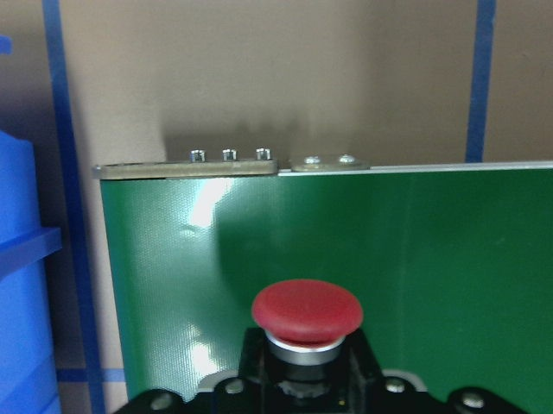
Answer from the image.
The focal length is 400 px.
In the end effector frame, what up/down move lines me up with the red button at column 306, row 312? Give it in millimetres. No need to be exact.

up 23 millimeters

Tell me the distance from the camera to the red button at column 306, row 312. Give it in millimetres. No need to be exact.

~141 millimeters

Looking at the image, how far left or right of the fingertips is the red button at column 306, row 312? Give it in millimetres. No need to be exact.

left 3 millimeters

